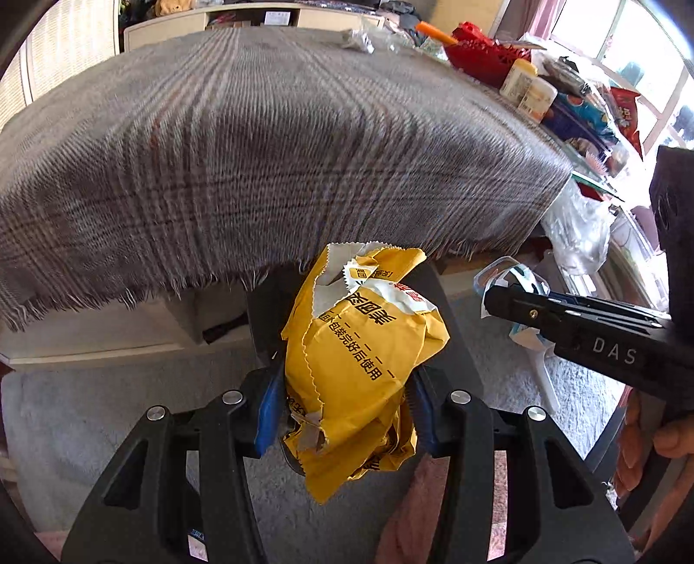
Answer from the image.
Q1. Which is farther from the spot the photo was taken from, the yellow wrapper at pixel (x=359, y=369) or the point at (x=270, y=225)?
1: the point at (x=270, y=225)
2: the yellow wrapper at pixel (x=359, y=369)
A1. 1

Q2. Which is farther from the spot the photo was taken from, the point at (x=307, y=55) or the point at (x=374, y=98)?
1: the point at (x=374, y=98)
2: the point at (x=307, y=55)
A2. 2

Q3. Which is farther from the spot the photo was taken from, the point at (x=529, y=252) or the point at (x=387, y=461)?
1: the point at (x=387, y=461)
2: the point at (x=529, y=252)
A3. 2

Q4. Which is farther from the spot the photo was taken from, the point at (x=365, y=304) or the point at (x=422, y=230)?
1: the point at (x=422, y=230)
2: the point at (x=365, y=304)
A4. 1

Q5. If I drew a straight line from the point at (x=422, y=230) to the yellow wrapper at pixel (x=359, y=369), how long would it be?
1: 0.176 m
2: 0.114 m
A5. 1

